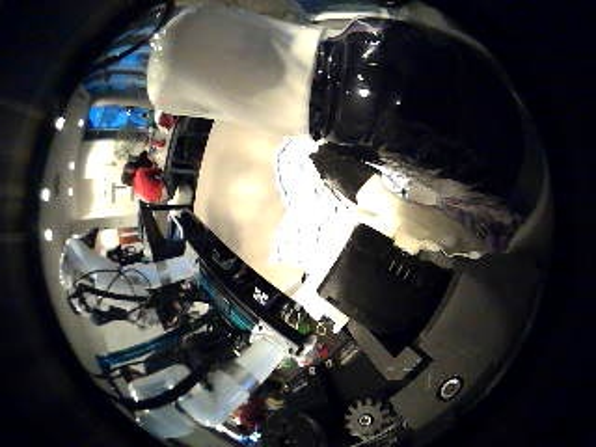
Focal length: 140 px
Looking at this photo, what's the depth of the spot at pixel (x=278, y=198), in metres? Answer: 0.345 metres
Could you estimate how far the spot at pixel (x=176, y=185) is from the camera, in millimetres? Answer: 1598 millimetres
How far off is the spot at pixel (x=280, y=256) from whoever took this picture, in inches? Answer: 13.8 inches
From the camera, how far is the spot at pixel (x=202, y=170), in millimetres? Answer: 526 millimetres
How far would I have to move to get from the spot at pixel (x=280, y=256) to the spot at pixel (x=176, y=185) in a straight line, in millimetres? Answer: 2191 millimetres
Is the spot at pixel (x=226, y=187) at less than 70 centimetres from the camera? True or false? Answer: true
